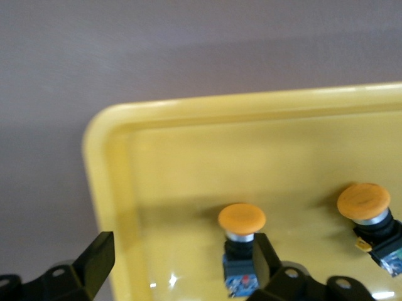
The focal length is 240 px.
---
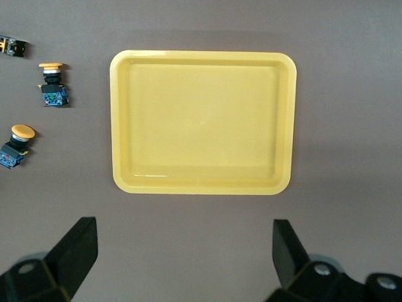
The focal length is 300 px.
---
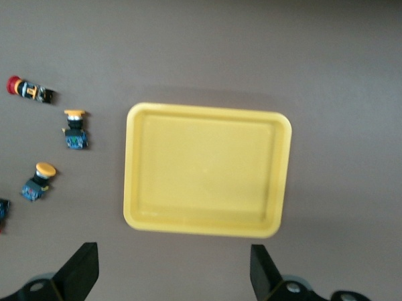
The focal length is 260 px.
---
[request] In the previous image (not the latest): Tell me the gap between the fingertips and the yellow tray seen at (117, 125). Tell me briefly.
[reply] Around 41.3 cm to the yellow tray seen at (117, 125).
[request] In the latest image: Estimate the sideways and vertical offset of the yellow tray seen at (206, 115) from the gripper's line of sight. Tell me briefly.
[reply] 3.9 cm to the right and 9.8 cm up, roughly.
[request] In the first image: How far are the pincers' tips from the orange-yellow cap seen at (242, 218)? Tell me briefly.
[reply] That's about 5.9 cm.
